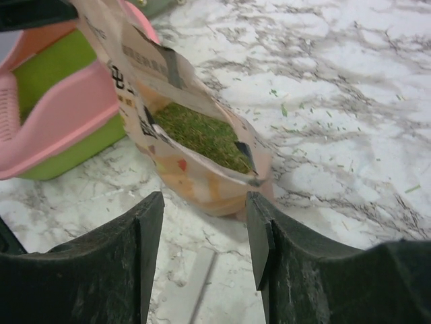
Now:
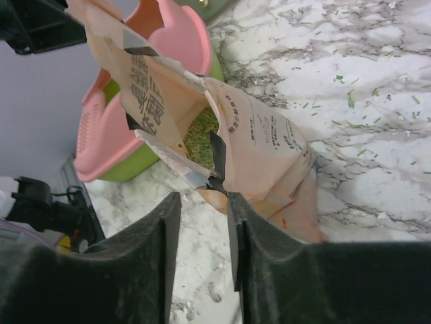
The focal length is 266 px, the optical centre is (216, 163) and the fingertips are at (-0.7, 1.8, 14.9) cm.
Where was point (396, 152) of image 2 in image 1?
[319, 151]
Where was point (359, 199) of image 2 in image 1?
[296, 186]
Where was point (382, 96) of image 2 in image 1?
[307, 109]
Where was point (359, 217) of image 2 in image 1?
[297, 200]
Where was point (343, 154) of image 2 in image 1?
[281, 152]
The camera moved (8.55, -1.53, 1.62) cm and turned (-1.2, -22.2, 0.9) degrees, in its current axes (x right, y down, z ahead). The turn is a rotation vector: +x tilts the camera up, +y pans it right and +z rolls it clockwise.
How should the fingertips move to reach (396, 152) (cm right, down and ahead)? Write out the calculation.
In image 1: (319, 151)
Lens distortion: small
Corrected for the turn = (319, 151) rotated by (1.2, 22.2, -0.9) degrees = (467, 138)
Disparity in x = 467 − 396 = 71 px
Pixels from centre = 467 − 216 = 251 px
Depth = (focal length × move right − pixels from centre × move ahead) ÷ disparity = (266 × 8.55 − 251 × 1.62) ÷ 71 = (2274.3 − 406.62) ÷ 71 = 1867.68 ÷ 71 = 26.3 cm
Right of the camera ≈ 18.1 cm
Down from the camera ≈ -1.0 cm
From the fingertips = (right, down, depth) − fingertips = (18.1, -1.0, 26.3) − (-0.7, 1.8, 14.9) = (18.8, -2.8, 11.4) cm
Between the fingers? no
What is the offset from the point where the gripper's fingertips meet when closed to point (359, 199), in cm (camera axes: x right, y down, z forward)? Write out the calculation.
In image 1: (296, 186)
Lens distortion: small
Corrected for the turn = (296, 186) rotated by (1.2, 22.2, -0.9) degrees = (431, 182)
Disparity in x = 431 − 359 = 72 px
Pixels from centre = 431 − 216 = 215 px
Depth = (focal length × move right − pixels from centre × move ahead) ÷ disparity = (266 × 8.55 − 215 × 1.62) ÷ 72 = (2274.3 − 348.3) ÷ 72 = 1926 ÷ 72 = 26.8 cm
Right of the camera ≈ 14.6 cm
Down from the camera ≈ 3.7 cm
From the fingertips = (right, down, depth) − fingertips = (14.6, 3.7, 26.8) − (-0.7, 1.8, 14.9) = (15.3, 1.9, 11.9) cm
Between the fingers? no
